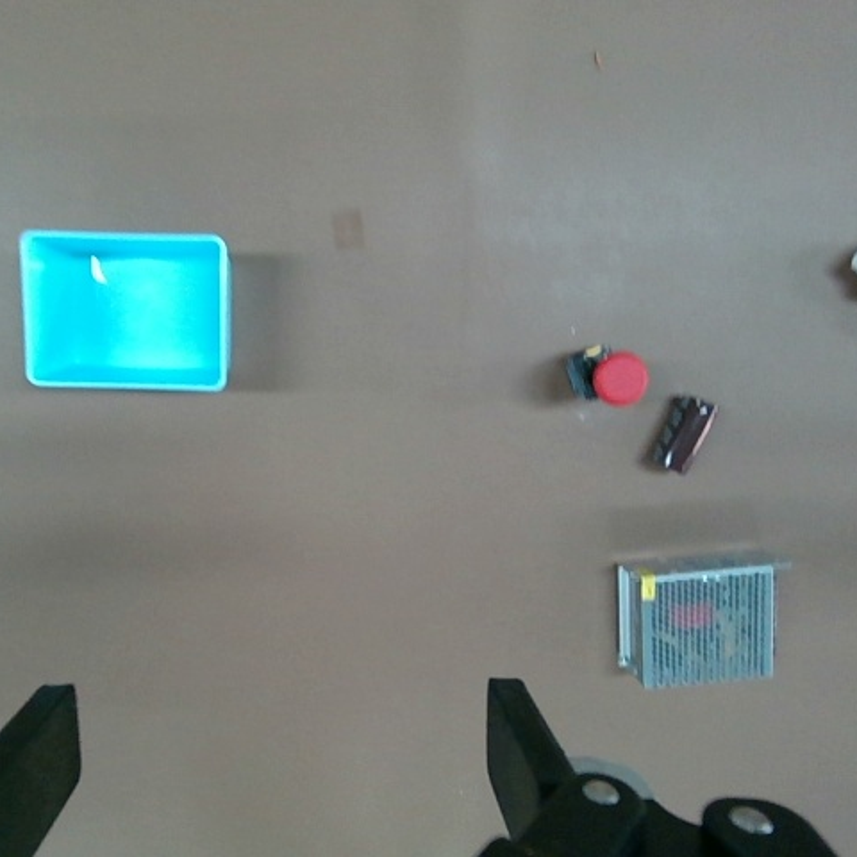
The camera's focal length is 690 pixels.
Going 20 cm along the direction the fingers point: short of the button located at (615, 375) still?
Yes
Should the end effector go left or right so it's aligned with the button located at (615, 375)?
Right
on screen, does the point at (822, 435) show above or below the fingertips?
Above
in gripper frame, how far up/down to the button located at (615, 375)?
7.6 cm up
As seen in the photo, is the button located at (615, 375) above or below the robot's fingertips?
Above
